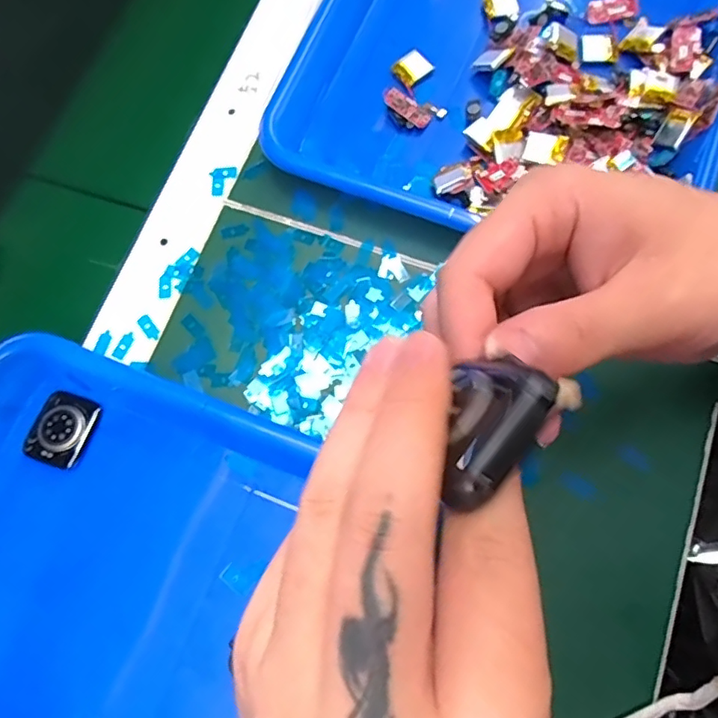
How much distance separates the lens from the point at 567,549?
0.283 meters

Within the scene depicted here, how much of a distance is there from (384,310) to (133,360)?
0.478 feet

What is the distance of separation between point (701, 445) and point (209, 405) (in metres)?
0.258

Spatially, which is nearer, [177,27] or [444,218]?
[444,218]

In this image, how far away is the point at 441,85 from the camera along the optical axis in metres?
0.347

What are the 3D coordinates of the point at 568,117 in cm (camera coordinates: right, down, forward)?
(12.0, -13.8, 31.6)

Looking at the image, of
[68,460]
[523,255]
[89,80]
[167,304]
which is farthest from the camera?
[89,80]

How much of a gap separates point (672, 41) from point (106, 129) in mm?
371

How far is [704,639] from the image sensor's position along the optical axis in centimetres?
31.1

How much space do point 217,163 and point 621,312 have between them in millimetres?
275

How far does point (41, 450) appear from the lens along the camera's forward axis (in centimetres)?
29.2

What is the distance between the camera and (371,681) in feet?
0.332

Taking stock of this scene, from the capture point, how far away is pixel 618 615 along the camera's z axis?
0.273 metres

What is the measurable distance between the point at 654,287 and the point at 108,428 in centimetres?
27.0

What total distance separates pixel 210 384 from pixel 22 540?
0.424 feet

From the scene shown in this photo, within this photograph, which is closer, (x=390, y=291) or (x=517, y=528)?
(x=517, y=528)

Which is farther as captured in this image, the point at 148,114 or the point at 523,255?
the point at 148,114

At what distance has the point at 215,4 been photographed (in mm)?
410

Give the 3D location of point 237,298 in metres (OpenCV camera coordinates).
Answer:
(-0.071, -0.036, 0.323)

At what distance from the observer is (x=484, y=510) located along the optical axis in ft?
0.386

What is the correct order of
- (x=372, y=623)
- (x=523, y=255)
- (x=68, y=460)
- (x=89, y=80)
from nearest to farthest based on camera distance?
1. (x=372, y=623)
2. (x=523, y=255)
3. (x=68, y=460)
4. (x=89, y=80)

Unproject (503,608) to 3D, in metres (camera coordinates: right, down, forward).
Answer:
(0.028, 0.048, 0.107)

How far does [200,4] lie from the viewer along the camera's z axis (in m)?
0.407
